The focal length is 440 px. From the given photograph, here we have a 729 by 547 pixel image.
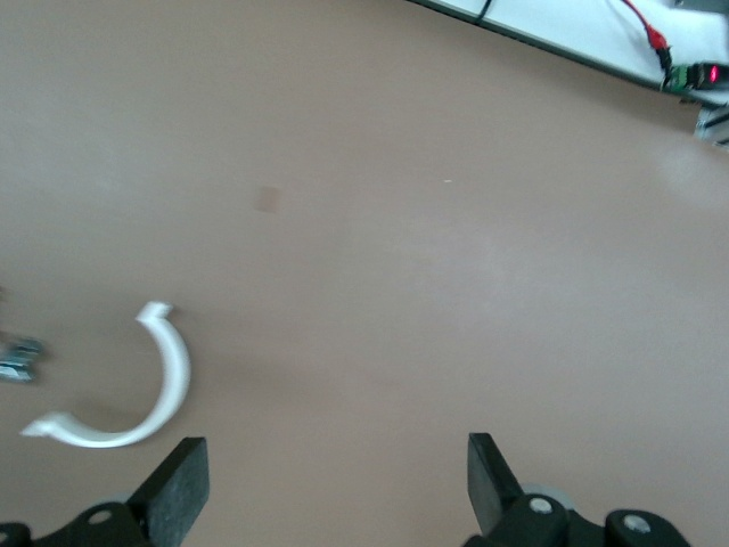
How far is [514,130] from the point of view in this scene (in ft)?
1.755

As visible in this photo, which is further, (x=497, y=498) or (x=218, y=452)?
(x=218, y=452)

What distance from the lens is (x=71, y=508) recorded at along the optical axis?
0.498 metres

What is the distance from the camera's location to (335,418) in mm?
521

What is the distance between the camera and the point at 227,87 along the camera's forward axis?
20.01 inches

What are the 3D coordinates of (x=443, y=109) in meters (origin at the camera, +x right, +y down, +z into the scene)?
(0.091, -0.202, 0.528)

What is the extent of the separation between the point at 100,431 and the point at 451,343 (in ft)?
1.373

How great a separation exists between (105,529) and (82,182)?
0.506 m

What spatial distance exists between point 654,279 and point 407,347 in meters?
0.324

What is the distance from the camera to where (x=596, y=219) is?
544 millimetres

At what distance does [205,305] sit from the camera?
0.509 metres

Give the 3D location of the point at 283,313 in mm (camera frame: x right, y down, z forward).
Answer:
(-99, 41, 516)

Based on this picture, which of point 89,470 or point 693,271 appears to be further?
point 693,271

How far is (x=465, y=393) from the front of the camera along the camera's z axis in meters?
0.533

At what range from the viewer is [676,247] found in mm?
552

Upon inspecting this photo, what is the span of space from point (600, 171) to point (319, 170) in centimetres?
34.7

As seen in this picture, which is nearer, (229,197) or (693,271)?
(229,197)

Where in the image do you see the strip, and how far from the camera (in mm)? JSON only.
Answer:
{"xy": [177, 378], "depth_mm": 495}
